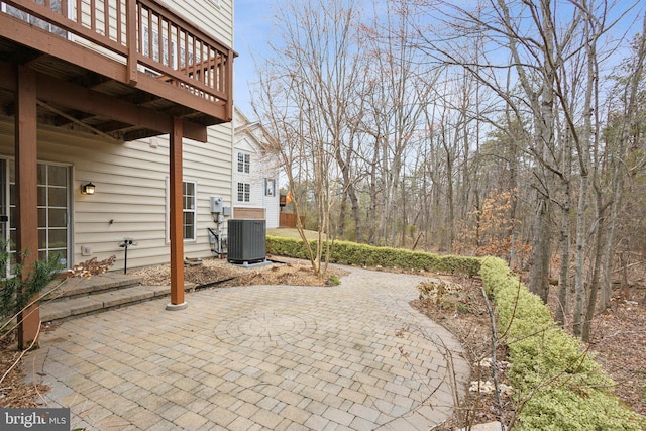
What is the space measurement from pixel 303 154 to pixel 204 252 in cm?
368

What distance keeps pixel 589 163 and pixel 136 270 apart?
8.28 m

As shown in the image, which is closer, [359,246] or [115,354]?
[115,354]

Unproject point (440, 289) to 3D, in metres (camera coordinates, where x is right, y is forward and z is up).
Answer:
(1.97, 4.93, -1.24)

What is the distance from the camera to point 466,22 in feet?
10.4

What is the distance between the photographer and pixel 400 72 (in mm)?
9914

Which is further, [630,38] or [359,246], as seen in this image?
[359,246]

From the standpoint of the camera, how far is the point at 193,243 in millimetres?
7387

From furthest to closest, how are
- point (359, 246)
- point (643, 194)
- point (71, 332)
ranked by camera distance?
1. point (359, 246)
2. point (643, 194)
3. point (71, 332)

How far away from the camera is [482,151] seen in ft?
41.0

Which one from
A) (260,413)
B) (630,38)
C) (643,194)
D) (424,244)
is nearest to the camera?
(260,413)

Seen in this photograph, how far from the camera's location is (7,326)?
2783 mm

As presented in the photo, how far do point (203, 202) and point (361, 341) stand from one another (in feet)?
18.9

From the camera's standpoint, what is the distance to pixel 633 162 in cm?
495

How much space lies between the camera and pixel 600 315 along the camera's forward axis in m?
6.40

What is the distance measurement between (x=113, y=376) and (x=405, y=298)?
449cm

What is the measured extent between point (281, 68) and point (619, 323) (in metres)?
8.98

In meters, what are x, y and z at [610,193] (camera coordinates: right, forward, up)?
(5.61, 5.73, 0.43)

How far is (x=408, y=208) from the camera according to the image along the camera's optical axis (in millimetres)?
19938

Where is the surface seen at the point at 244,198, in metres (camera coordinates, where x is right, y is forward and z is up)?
(-4.11, 15.44, 0.90)

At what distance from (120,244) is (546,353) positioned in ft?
22.3

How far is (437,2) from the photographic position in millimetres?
3096

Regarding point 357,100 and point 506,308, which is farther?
point 357,100
